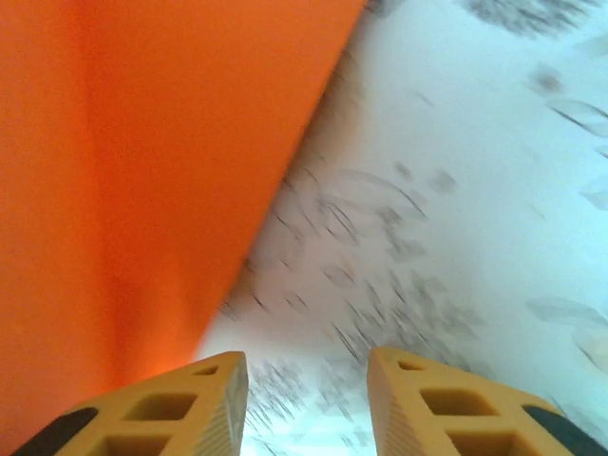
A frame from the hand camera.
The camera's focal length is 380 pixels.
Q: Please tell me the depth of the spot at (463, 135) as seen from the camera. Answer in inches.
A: 3.1 in
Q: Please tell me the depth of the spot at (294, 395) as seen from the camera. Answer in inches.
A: 4.4 in
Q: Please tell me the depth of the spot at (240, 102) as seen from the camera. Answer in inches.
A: 3.9 in
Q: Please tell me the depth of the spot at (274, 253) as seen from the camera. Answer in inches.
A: 4.2 in
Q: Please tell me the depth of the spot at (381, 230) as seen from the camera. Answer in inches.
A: 3.6 in
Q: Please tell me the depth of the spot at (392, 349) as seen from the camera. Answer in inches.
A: 3.5 in
